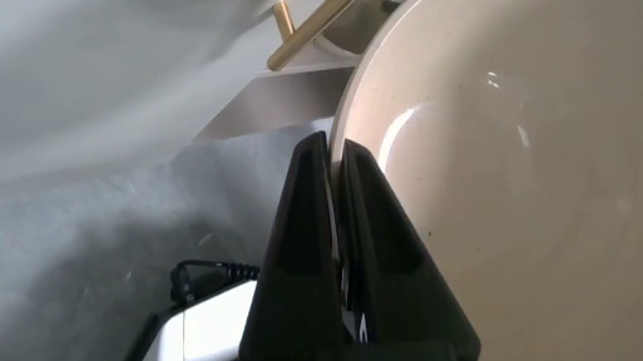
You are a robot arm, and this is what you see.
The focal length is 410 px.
**Question:** Quick check: how far is the surface at [53, 222] from the surface at [26, 313], in inches? Digits only.
**Answer:** 5.6

**Question:** Who is nearer to the camera, the surface at [138, 58] or the surface at [26, 313]?
**Answer:** surface at [138, 58]

**Question:** Looking from the camera, how much further away is the surface at [53, 222] than the surface at [460, 117], in inches? Digits only.
**Answer:** 18.4

